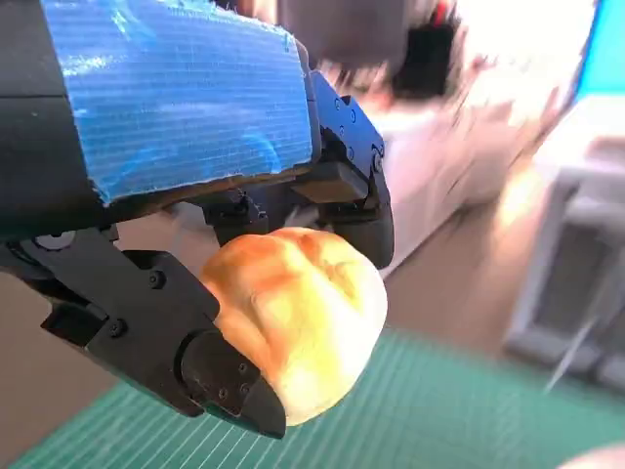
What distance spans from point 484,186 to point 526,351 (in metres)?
1.631

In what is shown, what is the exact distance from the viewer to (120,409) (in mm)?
258

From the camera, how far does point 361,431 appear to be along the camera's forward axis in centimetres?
25.3

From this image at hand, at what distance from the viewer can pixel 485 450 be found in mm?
242

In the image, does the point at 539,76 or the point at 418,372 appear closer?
the point at 418,372

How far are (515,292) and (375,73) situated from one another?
1.199 metres

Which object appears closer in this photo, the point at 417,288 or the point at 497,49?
the point at 417,288

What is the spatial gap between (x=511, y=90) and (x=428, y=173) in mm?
1018

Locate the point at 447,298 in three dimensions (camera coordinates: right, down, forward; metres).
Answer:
(0.595, 0.268, 1.666)

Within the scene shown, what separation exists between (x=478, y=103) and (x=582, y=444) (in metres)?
2.236

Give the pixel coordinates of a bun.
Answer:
[298,318]

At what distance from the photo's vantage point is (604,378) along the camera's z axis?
120.8cm

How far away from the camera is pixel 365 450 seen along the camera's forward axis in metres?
0.239

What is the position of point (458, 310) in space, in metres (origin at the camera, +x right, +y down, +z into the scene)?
(0.614, 0.305, 1.592)

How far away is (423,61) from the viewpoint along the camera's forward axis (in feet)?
6.219

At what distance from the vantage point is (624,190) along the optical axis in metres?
0.798

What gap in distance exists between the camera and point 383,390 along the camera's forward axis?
286mm

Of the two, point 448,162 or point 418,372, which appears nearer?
point 418,372
